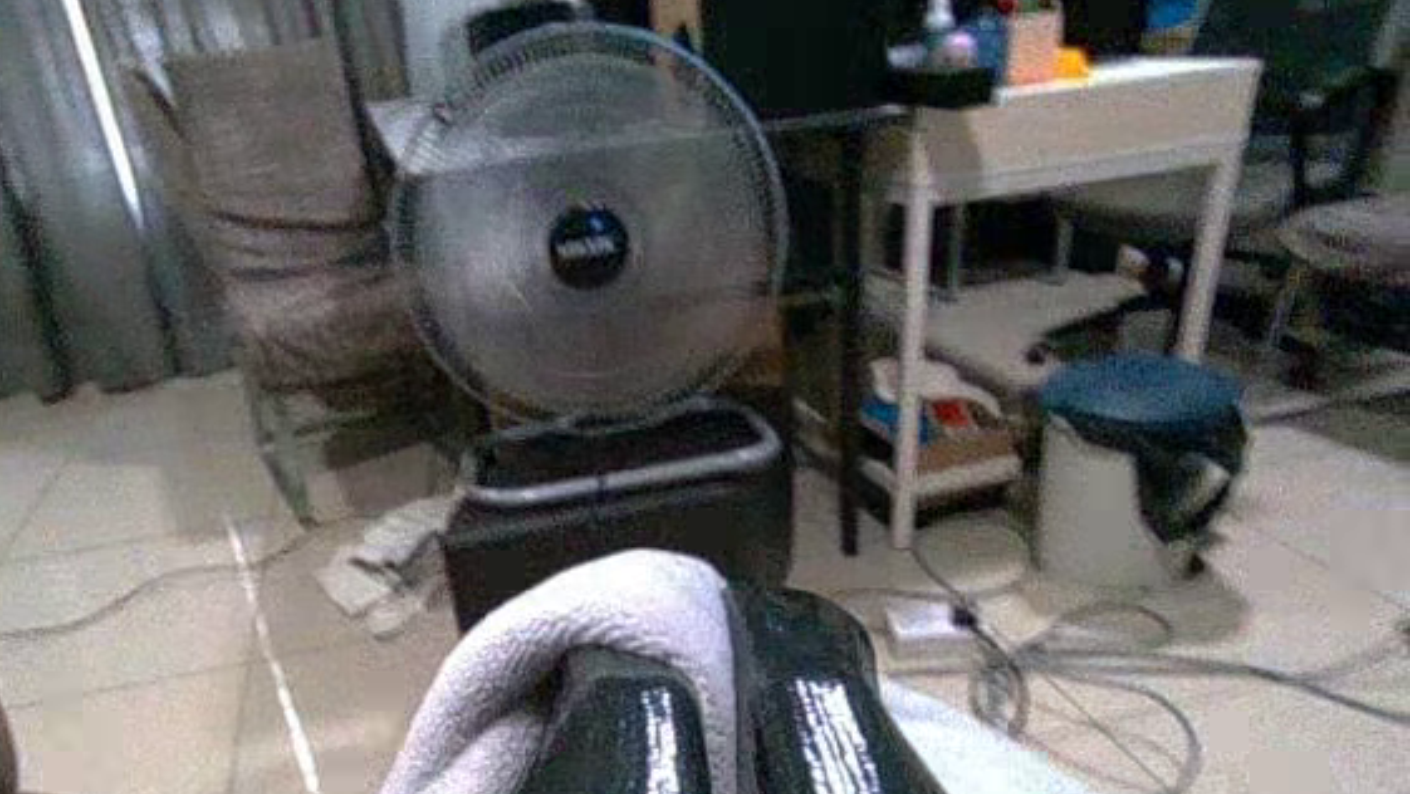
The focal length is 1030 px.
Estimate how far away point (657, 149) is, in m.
1.135
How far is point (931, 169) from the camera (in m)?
1.385
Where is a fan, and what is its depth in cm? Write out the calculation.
Location: (586, 222)
Endpoints: (411, 294), (784, 224)
Span in the image = √((784 − 411)² + (294 − 224)²) = 380 px
Real span ≈ 43.5 cm
Distance from the camera = focal length × real span ÷ span in the image = 1030 × 43.5 ÷ 380 = 117.9 cm
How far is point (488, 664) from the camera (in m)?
0.092
